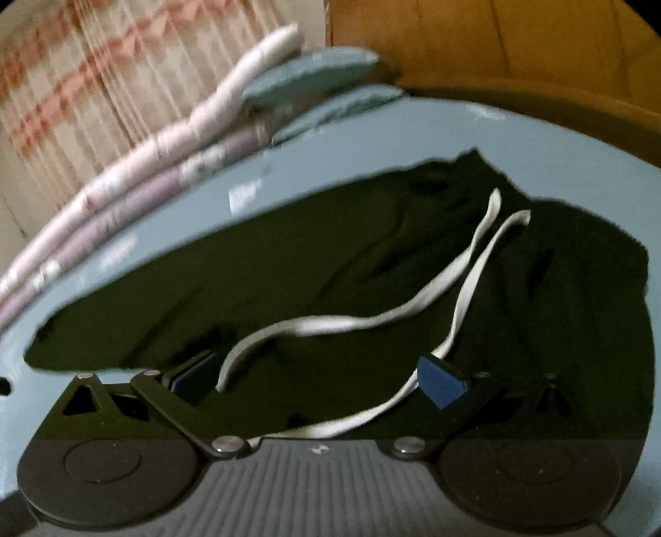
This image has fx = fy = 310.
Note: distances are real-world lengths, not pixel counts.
A straight line from the point at (277, 280) to the point at (534, 183) would be 29 centimetres long.
The estimated depth of the point at (534, 150) from the camera is 31 centimetres.
When the point at (199, 282) and the point at (99, 147) are compared by distance to the camera, the closer is the point at (199, 282).
